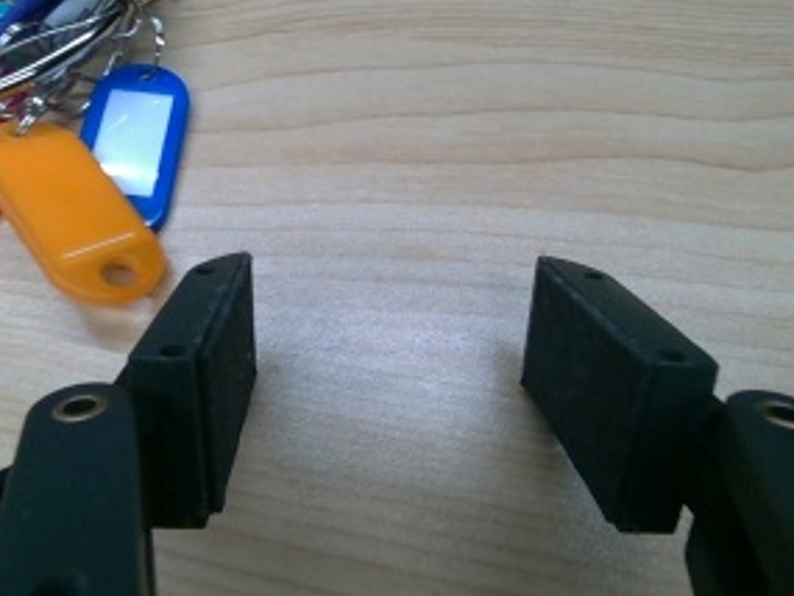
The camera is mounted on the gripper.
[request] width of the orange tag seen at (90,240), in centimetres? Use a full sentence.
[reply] Side to side, the width of the orange tag seen at (90,240) is about 2.0 centimeters.
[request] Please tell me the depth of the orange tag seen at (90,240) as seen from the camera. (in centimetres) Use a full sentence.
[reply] The distance from the camera to the orange tag seen at (90,240) comes out to 11.3 centimeters.
